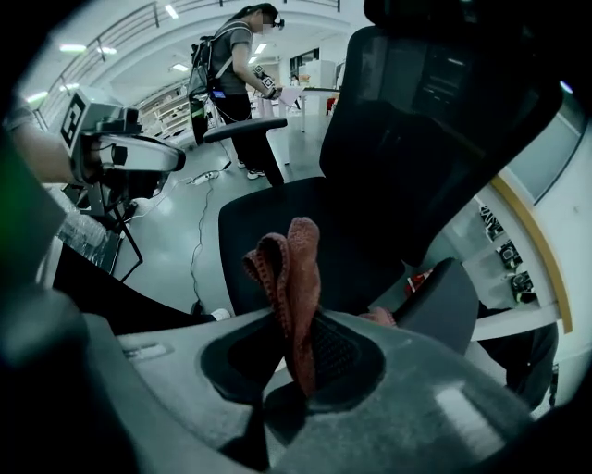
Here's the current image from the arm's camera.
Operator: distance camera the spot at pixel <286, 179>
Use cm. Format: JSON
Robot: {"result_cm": 127.8}
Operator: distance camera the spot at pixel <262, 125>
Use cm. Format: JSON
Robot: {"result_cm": 32.4}
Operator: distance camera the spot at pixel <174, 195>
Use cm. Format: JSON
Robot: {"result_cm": 128.5}
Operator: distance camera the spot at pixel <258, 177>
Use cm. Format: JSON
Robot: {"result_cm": 131.6}
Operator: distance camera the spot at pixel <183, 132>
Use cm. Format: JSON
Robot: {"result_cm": 211.9}
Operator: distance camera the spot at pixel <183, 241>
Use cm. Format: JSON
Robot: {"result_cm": 96.3}
